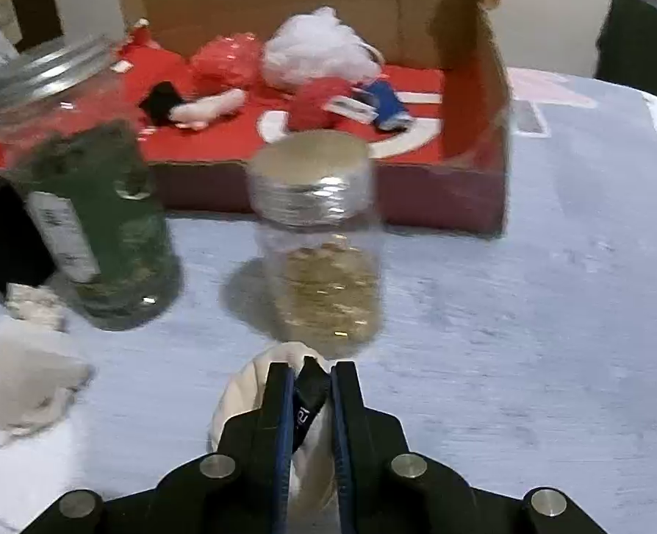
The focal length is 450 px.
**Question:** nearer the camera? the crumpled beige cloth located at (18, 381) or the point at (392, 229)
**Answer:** the crumpled beige cloth located at (18, 381)

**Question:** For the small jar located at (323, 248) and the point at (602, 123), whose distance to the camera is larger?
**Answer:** the point at (602, 123)

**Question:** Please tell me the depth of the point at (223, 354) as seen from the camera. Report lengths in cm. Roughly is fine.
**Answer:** 18 centimetres

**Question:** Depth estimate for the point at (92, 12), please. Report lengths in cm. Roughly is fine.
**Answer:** 128 centimetres

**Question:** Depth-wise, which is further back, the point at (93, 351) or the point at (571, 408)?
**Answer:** the point at (93, 351)

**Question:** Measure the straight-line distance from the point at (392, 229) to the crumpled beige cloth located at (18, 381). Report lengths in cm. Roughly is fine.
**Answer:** 19 centimetres

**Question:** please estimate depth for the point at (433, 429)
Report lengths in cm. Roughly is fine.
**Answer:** 15 centimetres

